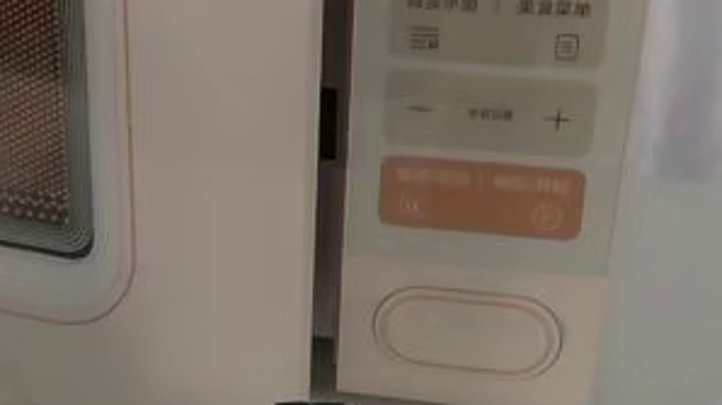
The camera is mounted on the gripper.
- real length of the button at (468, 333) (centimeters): 5.8
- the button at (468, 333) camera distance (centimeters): 29.5
